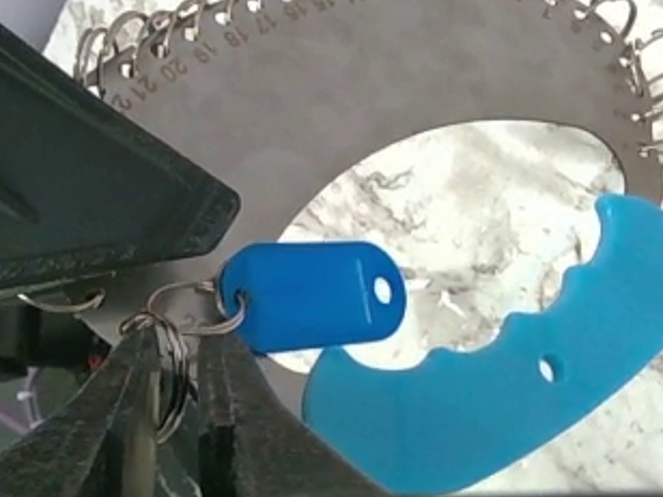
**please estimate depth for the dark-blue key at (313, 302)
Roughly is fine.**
That's 7 inches.

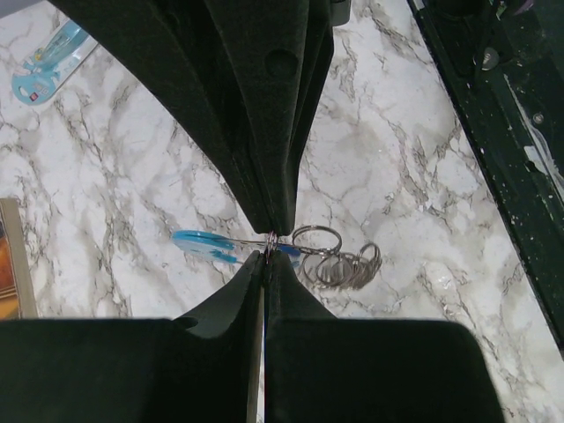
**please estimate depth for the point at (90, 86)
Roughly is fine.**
That's 20 inches.

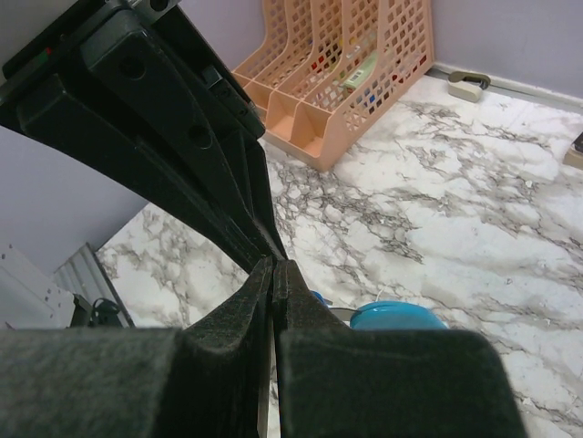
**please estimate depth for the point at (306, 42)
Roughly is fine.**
That's 31 inches.

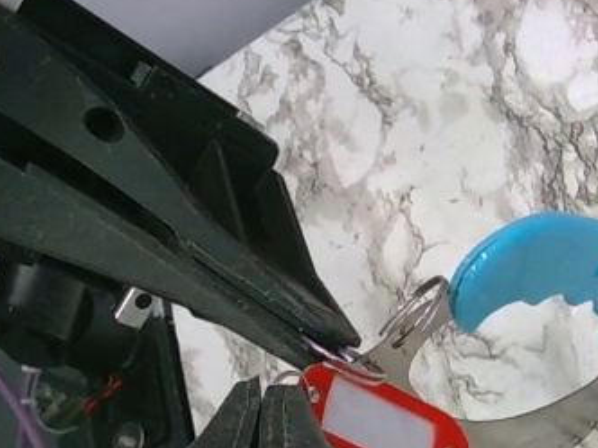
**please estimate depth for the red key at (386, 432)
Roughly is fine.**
That's 6 inches.

